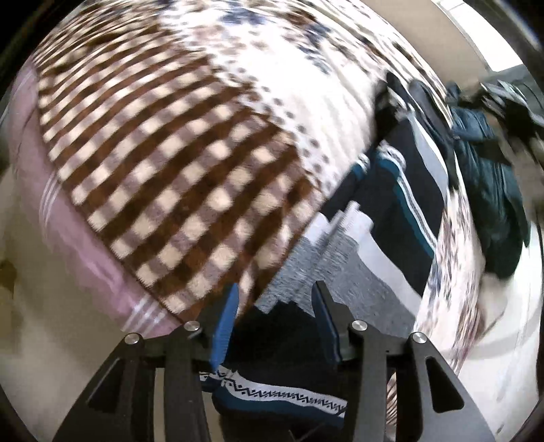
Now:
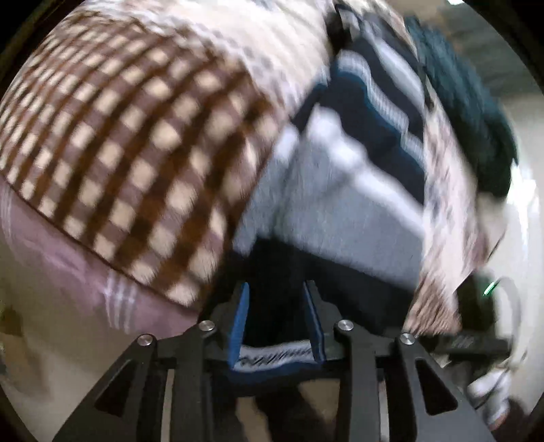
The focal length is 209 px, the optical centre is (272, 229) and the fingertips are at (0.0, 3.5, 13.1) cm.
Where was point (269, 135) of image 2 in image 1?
[303, 216]
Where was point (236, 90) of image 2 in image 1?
[284, 167]
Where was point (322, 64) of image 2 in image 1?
[363, 145]
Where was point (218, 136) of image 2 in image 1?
[262, 209]
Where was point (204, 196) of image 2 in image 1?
[241, 259]
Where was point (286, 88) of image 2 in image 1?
[326, 175]
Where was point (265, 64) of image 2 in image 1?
[313, 143]
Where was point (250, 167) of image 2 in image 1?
[283, 242]
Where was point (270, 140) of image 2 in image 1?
[303, 221]
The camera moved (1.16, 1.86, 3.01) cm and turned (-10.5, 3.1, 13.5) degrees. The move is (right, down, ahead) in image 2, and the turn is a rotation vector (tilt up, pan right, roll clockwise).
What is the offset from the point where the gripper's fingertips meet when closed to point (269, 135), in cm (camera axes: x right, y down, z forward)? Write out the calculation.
Same point in image 1: (303, 216)
Lens distortion: too large to triangulate
Depth ≈ 13.0 cm
Right of the camera ≈ -0.2 cm
Down from the camera ≈ -6.4 cm
From the fingertips = (right, down, depth) - fingertips = (-0.2, -6.4, 13.0) - (0.0, 3.5, 13.1) = (-0.2, -9.9, -0.1) cm
Is that point where the fingertips would close? no
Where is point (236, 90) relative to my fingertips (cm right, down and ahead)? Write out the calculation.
Same point in image 1: (284, 167)
Lens distortion: too large to triangulate
Depth ≈ 12.0 cm
Right of the camera ≈ -2.5 cm
Down from the camera ≈ -9.7 cm
From the fingertips = (right, down, depth) - fingertips = (-2.5, -9.7, 12.0) - (0.0, 3.5, 13.1) = (-2.5, -13.2, -1.1) cm
Is that point where the fingertips would close? no
